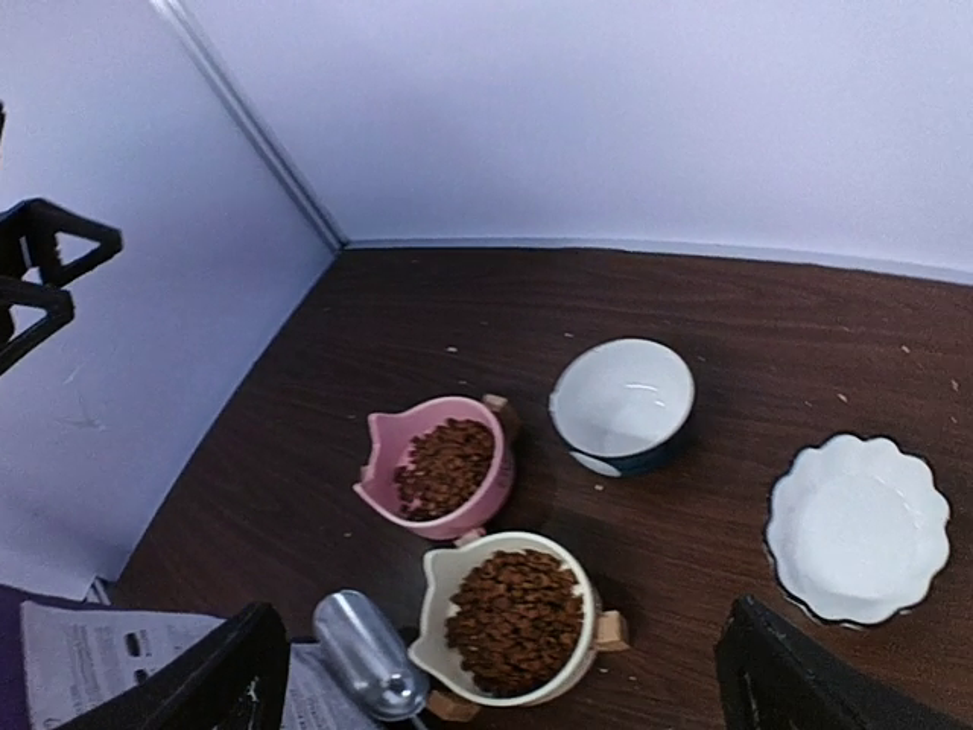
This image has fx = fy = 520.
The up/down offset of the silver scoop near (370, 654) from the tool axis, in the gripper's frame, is 10.6 in down.
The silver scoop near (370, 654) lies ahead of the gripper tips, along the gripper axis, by 6.7 in.
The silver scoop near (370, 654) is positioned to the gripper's left.
